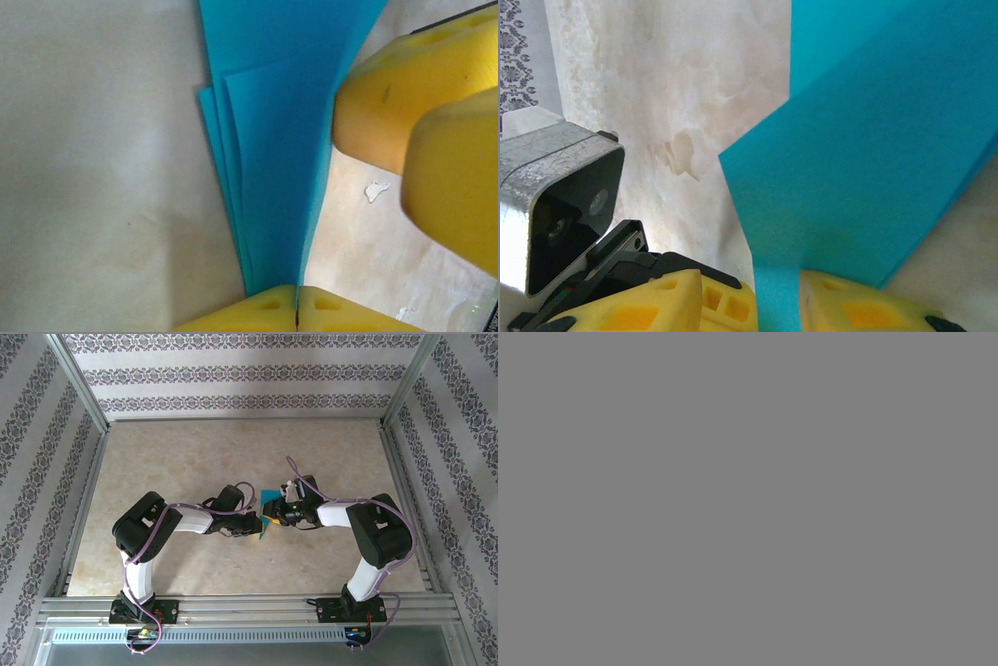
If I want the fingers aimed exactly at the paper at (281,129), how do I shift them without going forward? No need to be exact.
Left 0 cm; up 5 cm.
